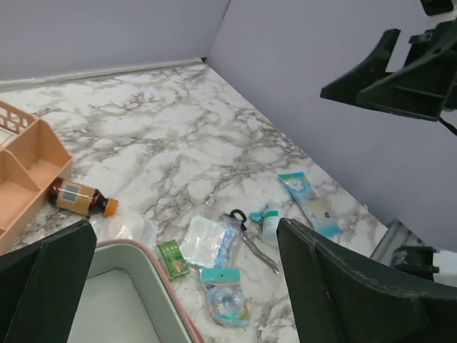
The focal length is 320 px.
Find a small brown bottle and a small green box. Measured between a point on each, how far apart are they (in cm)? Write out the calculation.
Small brown bottle: pixel (78, 198), depth ≈ 47.5 cm
Small green box: pixel (171, 255), depth ≈ 49.5 cm
Gap across the image ≈ 16.4 cm
Depth gap = 49.5 - 47.5 = 2.0 cm
Distance = √(gap across the image² + depth gap²) = √(16.4² + 2.0²) = 16.5 cm
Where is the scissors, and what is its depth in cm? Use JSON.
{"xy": [249, 241], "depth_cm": 59.8}
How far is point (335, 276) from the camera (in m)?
0.090
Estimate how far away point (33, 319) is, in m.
0.094
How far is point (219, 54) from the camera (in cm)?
101.4
